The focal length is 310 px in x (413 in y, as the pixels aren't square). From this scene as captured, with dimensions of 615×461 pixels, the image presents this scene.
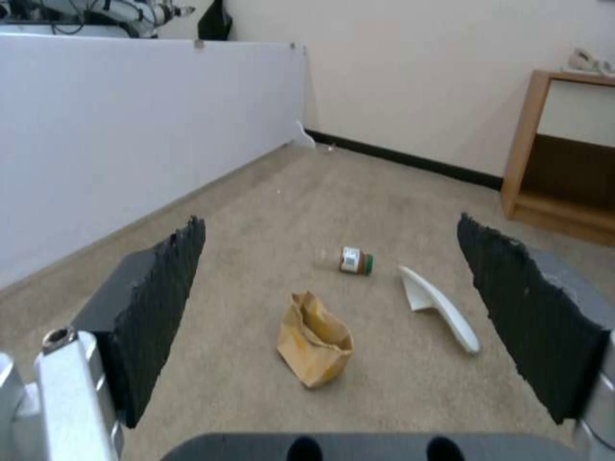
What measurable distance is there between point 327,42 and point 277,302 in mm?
1336

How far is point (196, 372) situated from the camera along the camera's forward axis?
0.61 meters

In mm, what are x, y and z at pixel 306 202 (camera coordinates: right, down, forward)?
(-8, -85, 1254)

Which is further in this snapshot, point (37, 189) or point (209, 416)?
point (37, 189)

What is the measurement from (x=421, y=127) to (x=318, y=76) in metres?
0.62

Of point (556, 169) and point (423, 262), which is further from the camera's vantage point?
point (556, 169)

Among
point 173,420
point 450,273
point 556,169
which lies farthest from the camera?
point 556,169

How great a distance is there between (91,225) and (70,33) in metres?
0.69

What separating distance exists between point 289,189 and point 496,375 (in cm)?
90.6

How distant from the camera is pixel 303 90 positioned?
6.091 feet

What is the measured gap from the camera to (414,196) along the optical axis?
1400mm

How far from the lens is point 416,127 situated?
1.66 meters

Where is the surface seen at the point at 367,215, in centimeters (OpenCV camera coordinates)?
(22.9, -4.5, 121.2)

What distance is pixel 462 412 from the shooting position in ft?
1.94

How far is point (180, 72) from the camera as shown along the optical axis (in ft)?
3.38

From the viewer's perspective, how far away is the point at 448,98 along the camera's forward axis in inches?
61.16

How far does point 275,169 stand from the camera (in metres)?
1.50

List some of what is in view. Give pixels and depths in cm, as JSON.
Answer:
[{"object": "bottle", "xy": [351, 261], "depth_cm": 88.2}]
